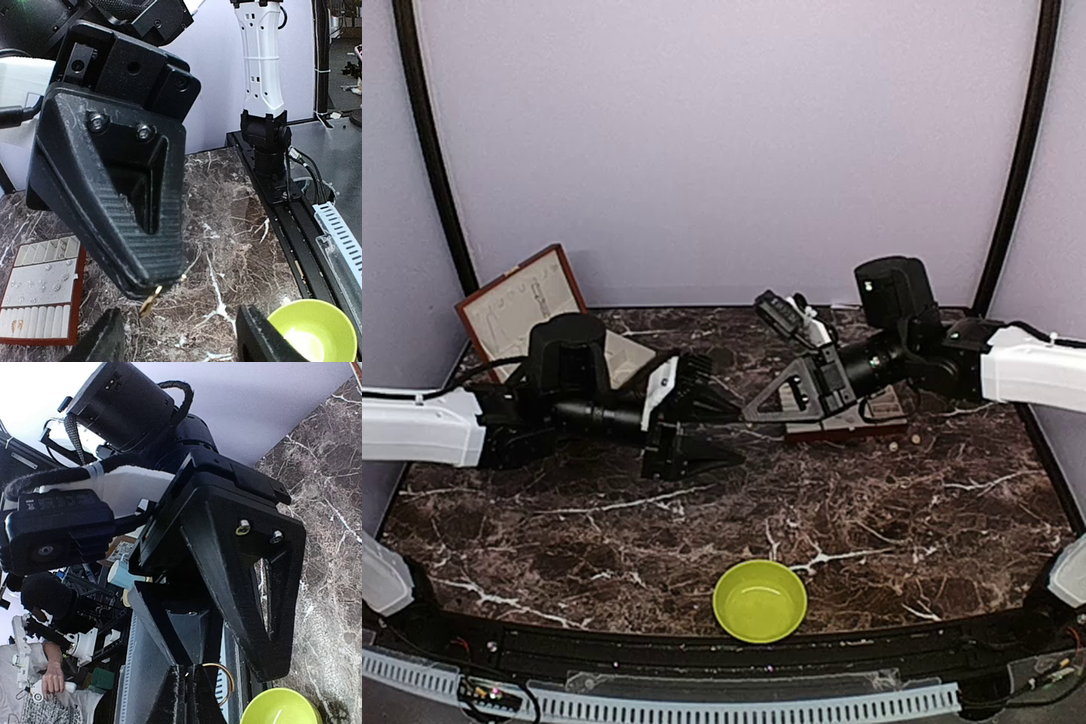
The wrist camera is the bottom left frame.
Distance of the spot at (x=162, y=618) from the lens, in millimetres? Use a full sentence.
Relative to the camera, the spot at (x=162, y=618) sits at a depth of 141 millimetres.
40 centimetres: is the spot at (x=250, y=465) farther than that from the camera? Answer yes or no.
yes
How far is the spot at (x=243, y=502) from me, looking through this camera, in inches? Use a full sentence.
Along the camera's viewing axis, the spot at (x=243, y=502) is 4.4 inches out.
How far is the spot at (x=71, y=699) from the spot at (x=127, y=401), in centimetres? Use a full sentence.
Between the spot at (x=71, y=699) and the spot at (x=127, y=401), the distance is 103.4 centimetres.
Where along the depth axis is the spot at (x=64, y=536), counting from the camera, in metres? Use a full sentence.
In camera coordinates, the spot at (x=64, y=536) has a depth of 0.102 metres.
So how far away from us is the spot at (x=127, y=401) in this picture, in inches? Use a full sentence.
From the lens, the spot at (x=127, y=401) is about 5.7 inches away.
